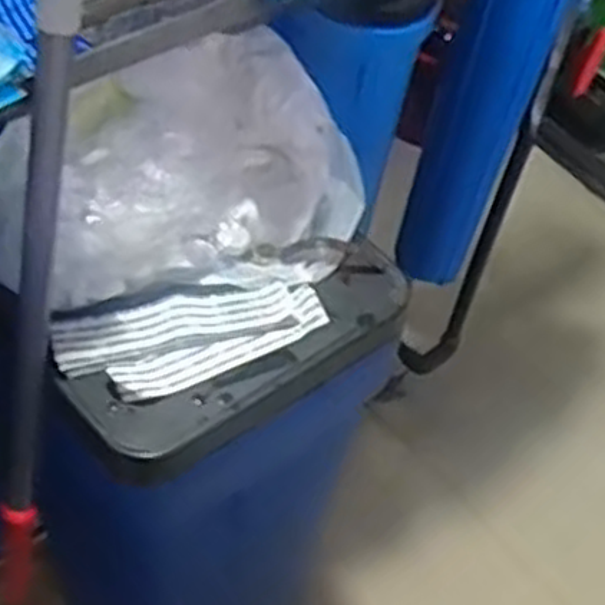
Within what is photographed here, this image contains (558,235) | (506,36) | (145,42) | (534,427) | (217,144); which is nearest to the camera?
(145,42)

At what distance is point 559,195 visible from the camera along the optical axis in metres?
1.96

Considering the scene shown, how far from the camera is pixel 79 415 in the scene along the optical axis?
0.75m

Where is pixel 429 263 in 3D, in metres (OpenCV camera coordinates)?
(0.166, -0.051, 1.290)

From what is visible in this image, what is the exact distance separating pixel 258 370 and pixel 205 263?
10.9cm

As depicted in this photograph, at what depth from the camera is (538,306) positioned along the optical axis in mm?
1956

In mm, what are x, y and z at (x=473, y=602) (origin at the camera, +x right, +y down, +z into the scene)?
(272, 478, 1522)

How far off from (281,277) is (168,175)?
13.2cm

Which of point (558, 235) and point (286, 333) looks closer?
point (286, 333)

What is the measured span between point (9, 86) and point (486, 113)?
62.0 centimetres

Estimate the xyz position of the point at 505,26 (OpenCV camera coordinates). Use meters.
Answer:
(0.204, -0.278, 1.013)

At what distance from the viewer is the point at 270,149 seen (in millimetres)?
893

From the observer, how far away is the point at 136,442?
745 millimetres

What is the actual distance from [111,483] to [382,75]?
0.43 metres

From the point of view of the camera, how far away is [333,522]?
1595 mm

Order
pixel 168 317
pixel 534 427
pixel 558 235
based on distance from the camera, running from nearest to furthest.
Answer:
pixel 168 317 < pixel 534 427 < pixel 558 235

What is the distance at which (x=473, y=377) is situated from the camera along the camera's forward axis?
6.026 feet

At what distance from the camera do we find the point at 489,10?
1.00 metres

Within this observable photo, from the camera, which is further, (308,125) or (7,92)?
(308,125)

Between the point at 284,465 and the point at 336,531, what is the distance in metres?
0.76

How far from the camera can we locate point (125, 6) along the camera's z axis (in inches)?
28.31

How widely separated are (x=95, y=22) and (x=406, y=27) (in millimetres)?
279

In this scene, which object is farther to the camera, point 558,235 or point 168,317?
point 558,235
